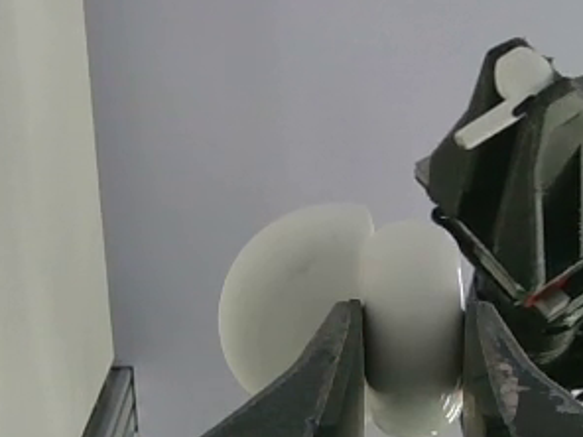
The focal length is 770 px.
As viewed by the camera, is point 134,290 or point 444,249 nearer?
point 444,249

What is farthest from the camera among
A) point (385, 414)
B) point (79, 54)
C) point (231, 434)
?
point (79, 54)

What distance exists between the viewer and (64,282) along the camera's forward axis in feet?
2.03

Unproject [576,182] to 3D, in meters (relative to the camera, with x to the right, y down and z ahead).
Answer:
(0.091, -0.012, 0.235)

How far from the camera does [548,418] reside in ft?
0.28

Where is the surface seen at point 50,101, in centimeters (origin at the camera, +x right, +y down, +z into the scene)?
(-16.9, -8.4, 58.4)

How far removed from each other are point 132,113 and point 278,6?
17.9cm

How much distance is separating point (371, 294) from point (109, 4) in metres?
0.69

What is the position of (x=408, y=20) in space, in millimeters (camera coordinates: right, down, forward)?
(120, -203, 777)

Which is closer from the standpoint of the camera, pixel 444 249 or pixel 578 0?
pixel 444 249

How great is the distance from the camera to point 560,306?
0.845 ft

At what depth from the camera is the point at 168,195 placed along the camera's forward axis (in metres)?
0.82

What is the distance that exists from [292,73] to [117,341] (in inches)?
13.64

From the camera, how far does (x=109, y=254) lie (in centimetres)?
84.2

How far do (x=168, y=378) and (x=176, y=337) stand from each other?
0.05 metres

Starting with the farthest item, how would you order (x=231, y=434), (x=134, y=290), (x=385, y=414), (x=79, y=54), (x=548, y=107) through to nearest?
1. (x=134, y=290)
2. (x=79, y=54)
3. (x=548, y=107)
4. (x=385, y=414)
5. (x=231, y=434)

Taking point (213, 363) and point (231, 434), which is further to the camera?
point (213, 363)

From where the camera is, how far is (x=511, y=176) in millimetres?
223

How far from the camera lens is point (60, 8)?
62.2 centimetres

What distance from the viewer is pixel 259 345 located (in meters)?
0.16

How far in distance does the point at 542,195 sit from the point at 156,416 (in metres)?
0.75

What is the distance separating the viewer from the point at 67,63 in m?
0.64

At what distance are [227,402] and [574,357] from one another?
0.59m
